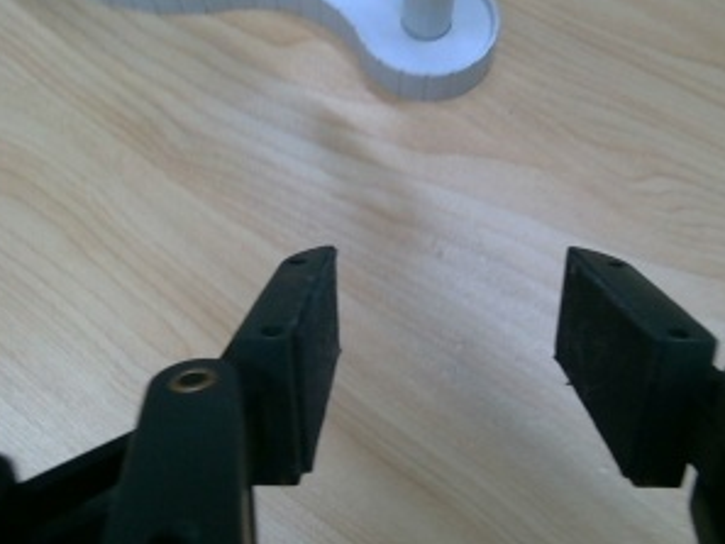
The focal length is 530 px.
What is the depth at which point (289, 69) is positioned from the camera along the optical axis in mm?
220

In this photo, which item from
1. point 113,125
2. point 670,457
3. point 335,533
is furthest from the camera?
point 113,125

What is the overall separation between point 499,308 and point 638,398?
10.9 centimetres

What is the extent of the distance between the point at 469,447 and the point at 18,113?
0.210 meters

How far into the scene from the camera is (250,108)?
214 mm

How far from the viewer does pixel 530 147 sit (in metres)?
0.205

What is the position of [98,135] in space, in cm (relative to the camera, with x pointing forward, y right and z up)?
(21.1, -10.0, 5.2)

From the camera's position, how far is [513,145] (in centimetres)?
20.5

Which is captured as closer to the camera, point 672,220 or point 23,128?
point 672,220

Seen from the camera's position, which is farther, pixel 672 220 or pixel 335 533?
pixel 672 220

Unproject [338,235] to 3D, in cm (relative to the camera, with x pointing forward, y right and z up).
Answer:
(19.4, -0.8, 1.3)

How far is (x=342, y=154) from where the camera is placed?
0.674ft

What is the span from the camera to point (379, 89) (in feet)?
0.706

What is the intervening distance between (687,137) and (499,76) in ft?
0.264

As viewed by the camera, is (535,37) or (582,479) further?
(535,37)

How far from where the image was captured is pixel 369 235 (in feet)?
0.635

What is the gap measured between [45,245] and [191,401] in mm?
159

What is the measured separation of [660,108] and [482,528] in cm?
17.8

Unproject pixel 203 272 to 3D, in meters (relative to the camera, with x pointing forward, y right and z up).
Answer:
(0.191, -0.055, 0.000)

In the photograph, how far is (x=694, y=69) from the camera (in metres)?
0.216

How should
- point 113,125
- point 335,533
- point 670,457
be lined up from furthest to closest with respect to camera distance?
point 113,125 → point 335,533 → point 670,457

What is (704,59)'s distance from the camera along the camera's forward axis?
218 millimetres

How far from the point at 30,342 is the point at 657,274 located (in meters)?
0.218
